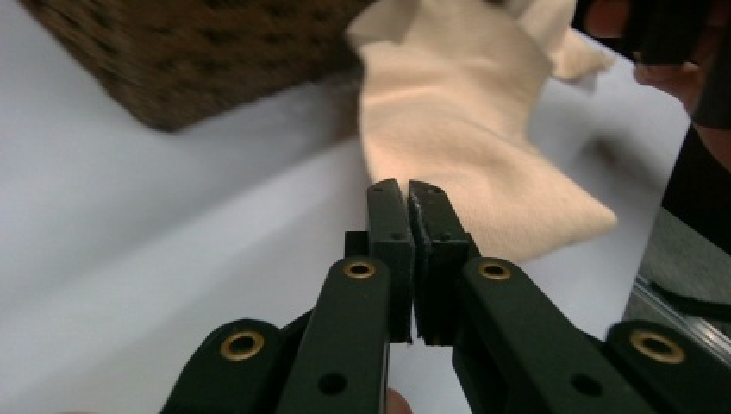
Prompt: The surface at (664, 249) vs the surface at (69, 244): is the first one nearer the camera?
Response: No

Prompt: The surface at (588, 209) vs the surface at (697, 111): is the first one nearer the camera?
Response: Yes

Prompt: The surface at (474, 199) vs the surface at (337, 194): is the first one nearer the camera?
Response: Yes

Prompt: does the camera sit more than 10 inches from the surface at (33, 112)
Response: No

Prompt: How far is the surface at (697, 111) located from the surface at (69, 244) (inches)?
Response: About 9.9 inches

